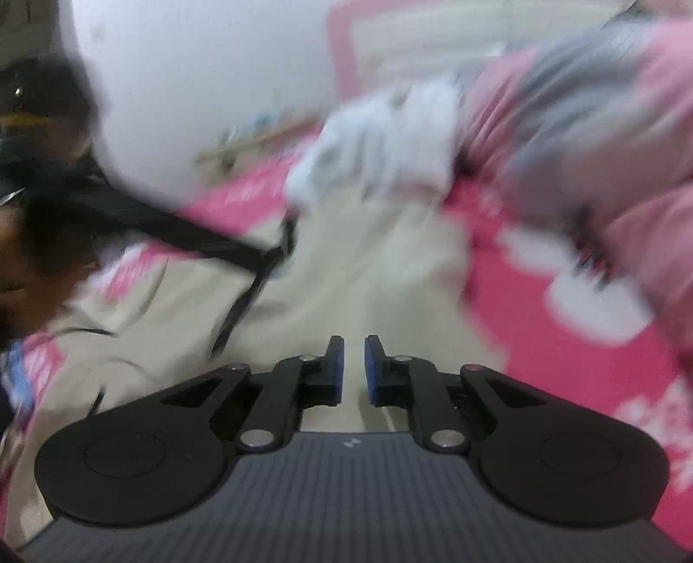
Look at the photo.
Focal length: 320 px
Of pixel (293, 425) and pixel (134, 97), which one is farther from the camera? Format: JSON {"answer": "pixel (134, 97)"}
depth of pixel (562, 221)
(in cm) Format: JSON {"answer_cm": 24.7}
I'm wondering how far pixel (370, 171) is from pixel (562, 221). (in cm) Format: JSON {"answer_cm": 23.6}
